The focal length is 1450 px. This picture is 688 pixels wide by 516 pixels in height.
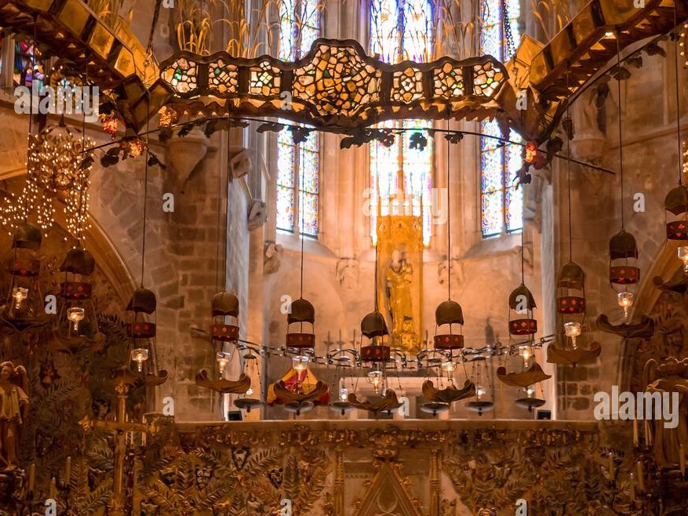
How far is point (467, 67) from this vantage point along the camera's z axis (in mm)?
10424

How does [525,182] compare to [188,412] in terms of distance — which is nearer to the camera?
[525,182]

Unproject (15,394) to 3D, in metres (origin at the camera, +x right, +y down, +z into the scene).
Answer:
(-3.35, 1.40, 14.95)

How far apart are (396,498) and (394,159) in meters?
11.0

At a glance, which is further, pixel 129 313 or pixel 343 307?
pixel 343 307

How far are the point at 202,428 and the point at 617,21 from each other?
9.85 m

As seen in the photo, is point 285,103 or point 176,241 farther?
point 176,241

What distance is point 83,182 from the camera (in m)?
14.0

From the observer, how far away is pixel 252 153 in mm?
22984

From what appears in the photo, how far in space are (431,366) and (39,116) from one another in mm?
8359

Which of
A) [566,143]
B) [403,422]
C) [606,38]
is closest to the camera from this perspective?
[606,38]

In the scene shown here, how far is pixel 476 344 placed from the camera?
25243 mm

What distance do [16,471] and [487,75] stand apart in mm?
6899

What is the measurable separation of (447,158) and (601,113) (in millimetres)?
6857

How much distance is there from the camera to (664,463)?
14708mm

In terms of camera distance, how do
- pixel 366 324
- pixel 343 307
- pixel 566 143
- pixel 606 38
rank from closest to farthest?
pixel 606 38
pixel 366 324
pixel 566 143
pixel 343 307

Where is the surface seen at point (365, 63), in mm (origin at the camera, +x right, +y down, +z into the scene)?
(153, -1403, 10447)

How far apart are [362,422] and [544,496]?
2360mm

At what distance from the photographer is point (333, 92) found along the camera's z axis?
10444mm

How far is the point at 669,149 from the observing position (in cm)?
1898

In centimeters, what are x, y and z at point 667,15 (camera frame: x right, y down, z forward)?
(208, -156, 923)

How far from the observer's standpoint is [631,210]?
19255mm

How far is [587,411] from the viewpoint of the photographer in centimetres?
1889
